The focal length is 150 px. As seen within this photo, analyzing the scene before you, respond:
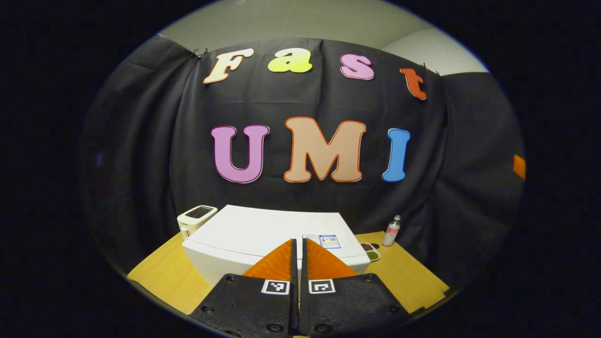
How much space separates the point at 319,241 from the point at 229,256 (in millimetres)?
197

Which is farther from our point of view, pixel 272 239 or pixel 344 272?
pixel 272 239

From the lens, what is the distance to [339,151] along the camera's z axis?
2.025 ft

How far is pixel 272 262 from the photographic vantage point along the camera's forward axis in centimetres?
9.2

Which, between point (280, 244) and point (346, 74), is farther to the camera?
point (346, 74)

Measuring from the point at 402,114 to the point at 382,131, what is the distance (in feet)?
0.636

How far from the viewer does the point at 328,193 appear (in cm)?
64.4

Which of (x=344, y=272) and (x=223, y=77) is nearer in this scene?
(x=344, y=272)

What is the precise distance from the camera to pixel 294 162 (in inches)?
24.68

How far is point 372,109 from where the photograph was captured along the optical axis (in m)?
0.600

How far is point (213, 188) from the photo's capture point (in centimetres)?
66.3

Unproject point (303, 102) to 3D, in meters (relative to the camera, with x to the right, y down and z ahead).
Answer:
(0.012, -0.336, 0.618)

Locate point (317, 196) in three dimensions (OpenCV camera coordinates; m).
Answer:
(0.074, 0.134, 0.647)

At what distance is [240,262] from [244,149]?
54.1cm

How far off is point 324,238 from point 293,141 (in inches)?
17.48

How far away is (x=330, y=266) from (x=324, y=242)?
236 millimetres

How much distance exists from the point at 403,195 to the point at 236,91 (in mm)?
1031

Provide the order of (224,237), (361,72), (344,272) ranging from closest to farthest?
(344,272) → (224,237) → (361,72)

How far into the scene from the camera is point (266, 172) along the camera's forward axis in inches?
25.22

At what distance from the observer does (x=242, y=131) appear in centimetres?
63.5

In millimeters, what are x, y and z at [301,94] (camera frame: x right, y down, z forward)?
(6, -391, 620)

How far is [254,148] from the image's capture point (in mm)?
631

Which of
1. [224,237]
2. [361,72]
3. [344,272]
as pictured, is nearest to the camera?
[344,272]
